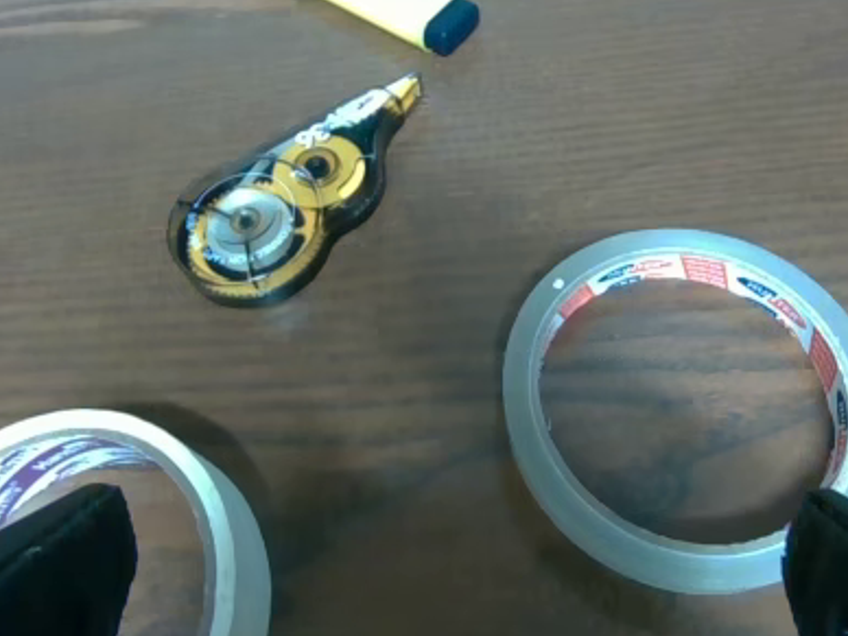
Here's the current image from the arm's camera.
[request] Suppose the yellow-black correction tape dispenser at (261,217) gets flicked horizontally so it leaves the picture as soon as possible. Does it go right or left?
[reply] left
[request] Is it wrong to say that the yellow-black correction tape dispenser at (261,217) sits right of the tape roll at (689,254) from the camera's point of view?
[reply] yes
